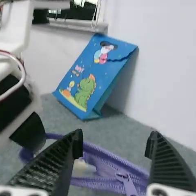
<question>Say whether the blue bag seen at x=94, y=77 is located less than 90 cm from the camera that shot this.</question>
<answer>Yes.</answer>
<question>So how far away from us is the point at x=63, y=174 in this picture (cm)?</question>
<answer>8.8 cm.</answer>
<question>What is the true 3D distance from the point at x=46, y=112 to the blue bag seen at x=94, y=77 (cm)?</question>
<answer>17.5 cm.</answer>
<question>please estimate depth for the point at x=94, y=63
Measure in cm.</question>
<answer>56.0 cm.</answer>
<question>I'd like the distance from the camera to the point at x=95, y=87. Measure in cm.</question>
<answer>52.6 cm.</answer>
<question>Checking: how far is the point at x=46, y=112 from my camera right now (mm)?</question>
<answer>540 mm.</answer>
